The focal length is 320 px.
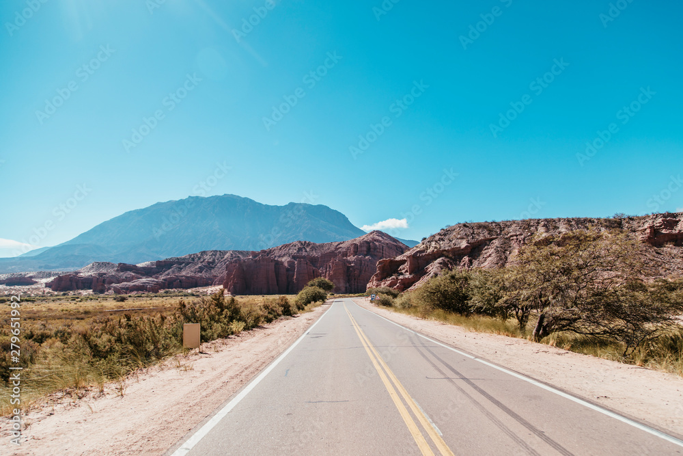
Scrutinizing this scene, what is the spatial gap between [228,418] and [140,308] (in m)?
43.8

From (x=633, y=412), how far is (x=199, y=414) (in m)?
6.65

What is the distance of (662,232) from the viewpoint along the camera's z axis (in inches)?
1709

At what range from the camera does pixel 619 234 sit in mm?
10789

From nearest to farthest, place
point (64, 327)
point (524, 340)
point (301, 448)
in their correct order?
point (301, 448) < point (524, 340) < point (64, 327)

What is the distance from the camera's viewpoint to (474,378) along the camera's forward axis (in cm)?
677

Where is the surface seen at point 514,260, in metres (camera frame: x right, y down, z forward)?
(7.47, 1.42, 13.77)

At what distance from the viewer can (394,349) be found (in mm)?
10625

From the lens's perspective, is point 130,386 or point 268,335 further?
point 268,335

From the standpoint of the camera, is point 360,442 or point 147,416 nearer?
point 360,442

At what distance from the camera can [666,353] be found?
29.5 feet

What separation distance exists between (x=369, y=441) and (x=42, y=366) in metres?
8.51

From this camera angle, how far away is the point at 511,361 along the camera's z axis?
8.69 meters

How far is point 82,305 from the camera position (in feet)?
156

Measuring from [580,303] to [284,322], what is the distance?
1839 centimetres

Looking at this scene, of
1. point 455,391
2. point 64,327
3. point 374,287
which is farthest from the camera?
point 374,287

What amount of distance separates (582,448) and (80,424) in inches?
266

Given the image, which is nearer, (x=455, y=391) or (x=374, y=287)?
(x=455, y=391)

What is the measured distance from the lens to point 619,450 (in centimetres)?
363

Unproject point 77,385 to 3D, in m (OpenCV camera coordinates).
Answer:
(-5.60, 3.33, 6.77)

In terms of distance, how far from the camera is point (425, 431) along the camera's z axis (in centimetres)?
409

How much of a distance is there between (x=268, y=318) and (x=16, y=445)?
20.4 m

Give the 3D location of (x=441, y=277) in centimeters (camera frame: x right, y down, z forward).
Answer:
(756, 377, 2412)
